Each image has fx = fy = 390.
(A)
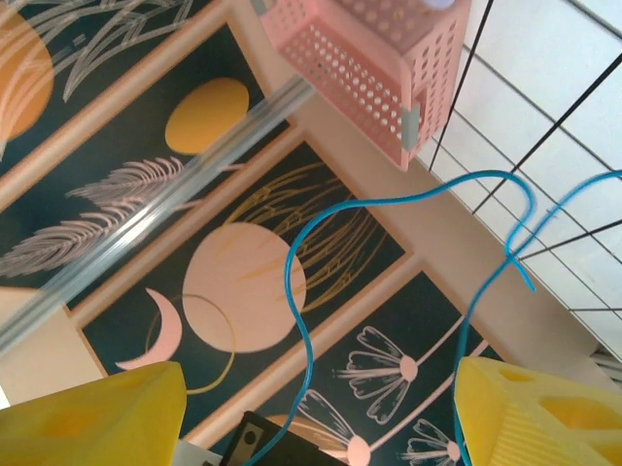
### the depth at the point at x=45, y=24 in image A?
0.421m

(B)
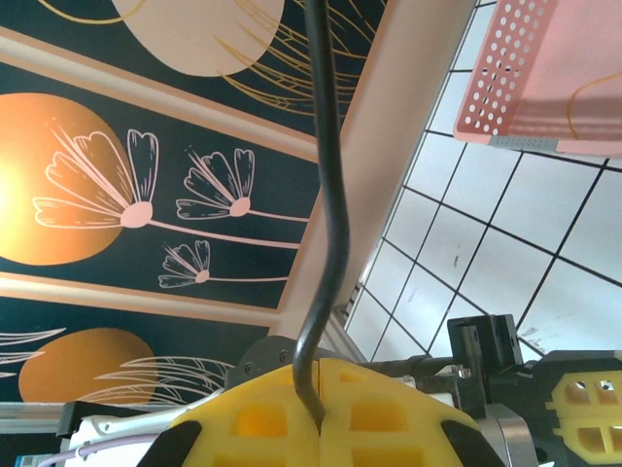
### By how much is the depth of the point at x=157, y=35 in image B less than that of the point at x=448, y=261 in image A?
0.146m

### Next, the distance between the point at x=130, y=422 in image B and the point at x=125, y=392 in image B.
0.481m

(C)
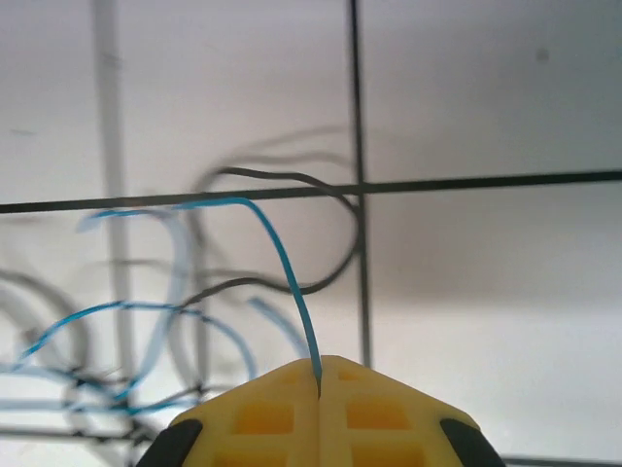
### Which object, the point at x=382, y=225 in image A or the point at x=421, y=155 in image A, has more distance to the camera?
the point at x=382, y=225 in image A

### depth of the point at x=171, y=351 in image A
0.756m

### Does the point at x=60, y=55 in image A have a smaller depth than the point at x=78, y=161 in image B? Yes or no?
yes

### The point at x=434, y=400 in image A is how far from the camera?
0.660m

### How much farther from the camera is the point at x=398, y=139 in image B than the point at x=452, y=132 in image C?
0.597m

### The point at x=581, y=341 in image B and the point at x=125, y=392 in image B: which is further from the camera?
the point at x=125, y=392 in image B

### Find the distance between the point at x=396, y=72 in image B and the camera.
0.683m

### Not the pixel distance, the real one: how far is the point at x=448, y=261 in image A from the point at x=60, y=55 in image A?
0.656m

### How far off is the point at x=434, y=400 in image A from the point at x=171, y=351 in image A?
0.503m

